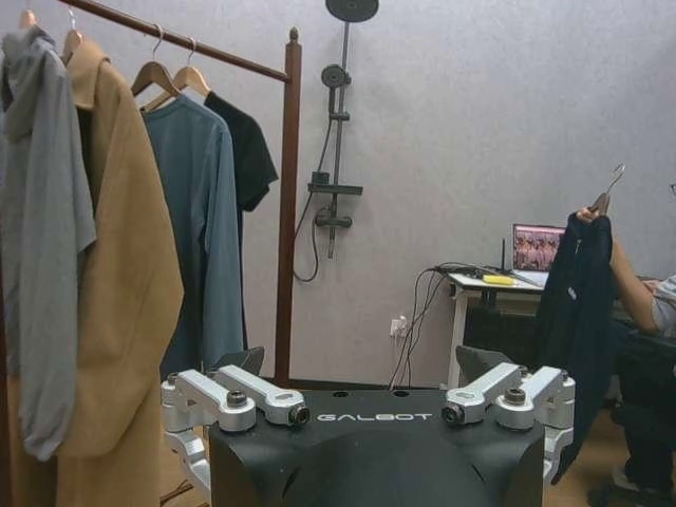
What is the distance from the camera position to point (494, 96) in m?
2.081

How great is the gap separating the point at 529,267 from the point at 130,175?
1.770 metres

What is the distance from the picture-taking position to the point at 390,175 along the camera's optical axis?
213.4cm

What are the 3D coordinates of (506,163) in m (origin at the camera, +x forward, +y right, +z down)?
(2.119, 0.850, -0.492)

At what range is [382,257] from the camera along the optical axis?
7.161 ft

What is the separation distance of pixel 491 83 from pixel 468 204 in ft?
2.000

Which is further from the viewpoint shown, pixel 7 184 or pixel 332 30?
pixel 332 30

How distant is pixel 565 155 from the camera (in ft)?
6.926

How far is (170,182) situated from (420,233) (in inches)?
56.97

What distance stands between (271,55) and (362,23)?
47.7 centimetres

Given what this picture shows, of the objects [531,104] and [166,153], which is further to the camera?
[531,104]

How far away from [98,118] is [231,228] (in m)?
0.342

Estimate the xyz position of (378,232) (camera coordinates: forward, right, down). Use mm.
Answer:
(2168, 200, -137)

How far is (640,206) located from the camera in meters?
2.137

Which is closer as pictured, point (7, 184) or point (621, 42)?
point (7, 184)

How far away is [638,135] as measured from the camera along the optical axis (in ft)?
6.872

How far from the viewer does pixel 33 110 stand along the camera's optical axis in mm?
707

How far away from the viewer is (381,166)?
83.81 inches

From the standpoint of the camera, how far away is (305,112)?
6.810ft

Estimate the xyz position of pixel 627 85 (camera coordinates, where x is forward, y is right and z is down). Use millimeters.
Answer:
(2066, 1443, -875)

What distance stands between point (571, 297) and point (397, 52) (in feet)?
4.934
